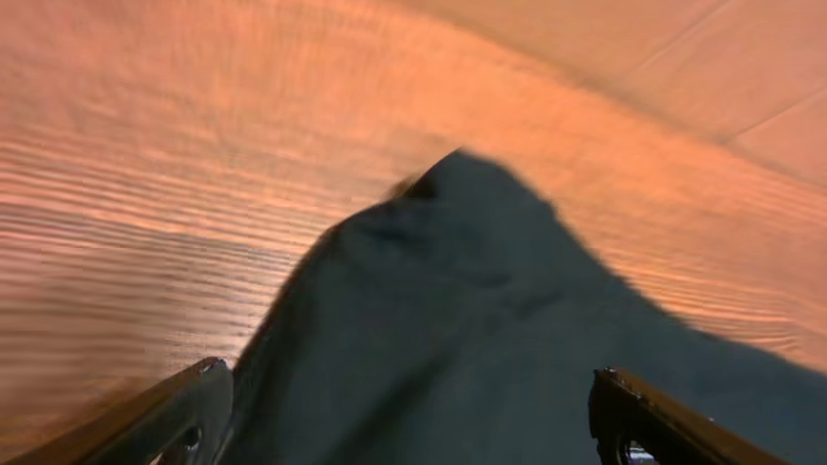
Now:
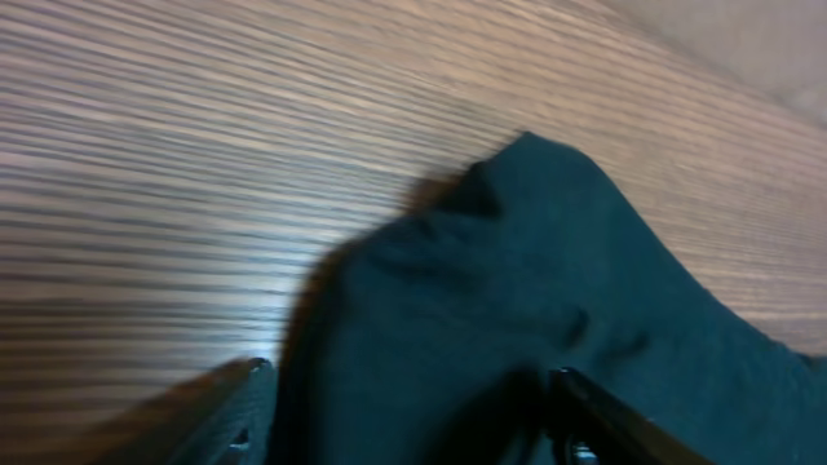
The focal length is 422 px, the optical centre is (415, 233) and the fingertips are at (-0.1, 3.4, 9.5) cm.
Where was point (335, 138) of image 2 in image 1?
[344, 157]
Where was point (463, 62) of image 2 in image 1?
[436, 109]
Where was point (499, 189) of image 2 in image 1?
[440, 183]
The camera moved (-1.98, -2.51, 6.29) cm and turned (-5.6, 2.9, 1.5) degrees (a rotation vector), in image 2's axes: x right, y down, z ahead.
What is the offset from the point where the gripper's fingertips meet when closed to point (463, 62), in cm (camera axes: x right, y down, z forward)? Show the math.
Match in image 1: (436, 109)
Lens distortion: small
Without the rotation = (436, 109) rotated by (5.6, -2.9, -1.5) degrees = (411, 63)
Disparity in x = 411 − 463 = -52 px
Pixels from centre = 411 − 415 = -4 px
Depth = (focal length × move right − pixels from centre × move ahead) / disparity = (422 × (-1.98) − (-4) × 6.29) / (-52) = (-835.56 − (-25.16)) / (-52) = -810.4 / (-52) = 15.6 cm
Right of the camera = (x − centre x) × depth / focal length = (463 − 415) × 15.6 / 422 = 1.8 cm
Down from the camera = (y − centre y) × depth / focal length = (62 − 233) × 15.6 / 422 = -6.3 cm
Offset = (right, down, depth) − fingertips = (1.8, -6.3, 15.6) − (-0.1, 3.4, 9.5) = (1.9, -9.7, 6.1) cm
Between the fingers? no
